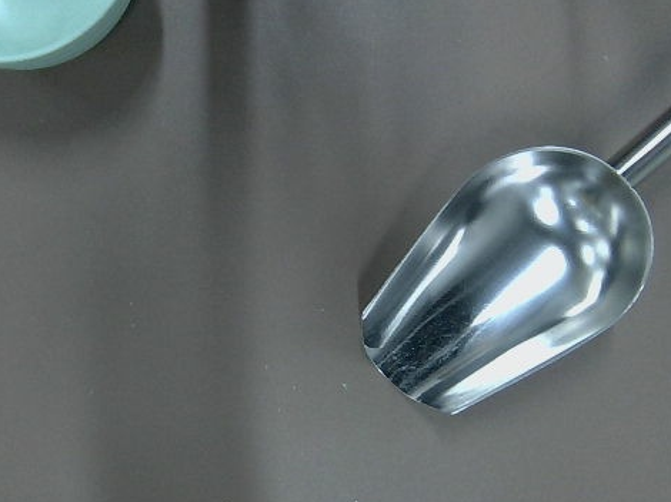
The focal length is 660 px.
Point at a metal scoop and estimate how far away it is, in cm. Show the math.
Position in the image: (531, 261)
Edge pixels: (513, 154), (612, 322)
Size in the image = √((612 − 513)² + (322 − 154)²) = 195 px
True size ≈ 9.4 cm
Depth = focal length × true size ÷ size in the image = 660 × 9.4 ÷ 195 = 31.8 cm
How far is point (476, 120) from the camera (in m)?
0.36
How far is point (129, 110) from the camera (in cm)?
37.0
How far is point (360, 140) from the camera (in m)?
0.36
